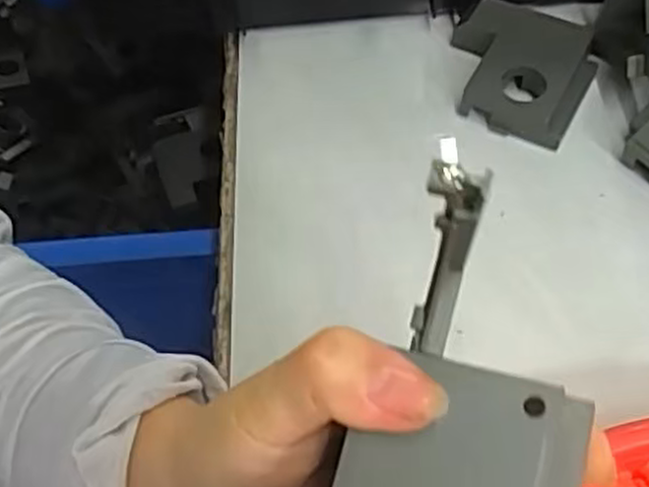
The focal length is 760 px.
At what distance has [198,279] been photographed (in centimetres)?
48.8

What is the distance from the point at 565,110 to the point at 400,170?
0.093 m

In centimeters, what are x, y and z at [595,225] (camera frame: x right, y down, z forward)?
(13.8, -0.9, 38.1)

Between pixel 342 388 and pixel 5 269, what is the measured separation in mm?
220

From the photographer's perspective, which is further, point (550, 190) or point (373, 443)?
point (550, 190)

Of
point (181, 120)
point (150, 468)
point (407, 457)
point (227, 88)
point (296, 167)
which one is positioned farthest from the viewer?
point (181, 120)

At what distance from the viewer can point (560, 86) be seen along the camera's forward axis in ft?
1.310

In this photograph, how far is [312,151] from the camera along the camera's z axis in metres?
0.414

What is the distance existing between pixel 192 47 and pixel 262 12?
38.4 cm

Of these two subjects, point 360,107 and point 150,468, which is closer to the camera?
point 150,468

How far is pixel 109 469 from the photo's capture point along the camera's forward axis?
23.4 centimetres

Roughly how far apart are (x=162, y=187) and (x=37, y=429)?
0.527m

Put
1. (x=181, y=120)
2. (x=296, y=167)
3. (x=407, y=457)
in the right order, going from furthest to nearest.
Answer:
(x=181, y=120) → (x=296, y=167) → (x=407, y=457)

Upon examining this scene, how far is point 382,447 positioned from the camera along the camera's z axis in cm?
17.8

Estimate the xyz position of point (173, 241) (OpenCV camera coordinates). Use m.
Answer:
(-0.097, -0.002, 0.497)

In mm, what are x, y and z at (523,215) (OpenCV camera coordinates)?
(103, -14, 388)

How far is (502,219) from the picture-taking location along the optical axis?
387mm

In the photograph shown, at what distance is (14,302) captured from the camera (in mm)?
318

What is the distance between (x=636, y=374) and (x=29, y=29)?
0.782 metres

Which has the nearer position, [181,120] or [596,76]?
[596,76]

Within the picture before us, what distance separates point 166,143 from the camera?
31.30 inches

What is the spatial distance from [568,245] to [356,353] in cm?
23.2

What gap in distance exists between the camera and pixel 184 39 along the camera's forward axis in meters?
0.815
